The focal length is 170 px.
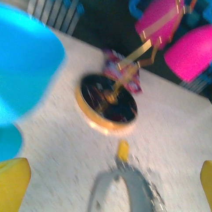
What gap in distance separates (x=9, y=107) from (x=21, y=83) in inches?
1.22

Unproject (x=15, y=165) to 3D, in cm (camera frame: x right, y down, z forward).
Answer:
(-4.4, 2.9, 8.5)

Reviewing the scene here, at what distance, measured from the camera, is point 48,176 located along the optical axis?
241mm

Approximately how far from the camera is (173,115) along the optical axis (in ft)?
1.762

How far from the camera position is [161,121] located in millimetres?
476

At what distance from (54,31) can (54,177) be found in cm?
39.8

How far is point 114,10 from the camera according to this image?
47.1 centimetres

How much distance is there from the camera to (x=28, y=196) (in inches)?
8.46

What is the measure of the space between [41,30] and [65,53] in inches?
1.36

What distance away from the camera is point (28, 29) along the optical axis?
0.513 ft

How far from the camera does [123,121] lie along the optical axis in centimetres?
36.4

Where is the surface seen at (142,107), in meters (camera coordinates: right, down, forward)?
(0.100, 0.004, 0.472)

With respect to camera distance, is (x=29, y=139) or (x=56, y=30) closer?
(x=29, y=139)

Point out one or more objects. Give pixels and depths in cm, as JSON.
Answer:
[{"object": "pink-and-purple packet", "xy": [134, 84], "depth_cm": 48.8}]

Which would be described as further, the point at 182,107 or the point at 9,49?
the point at 182,107

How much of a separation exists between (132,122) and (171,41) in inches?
13.90

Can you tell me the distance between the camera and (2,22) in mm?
149

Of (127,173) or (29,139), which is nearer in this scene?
(29,139)
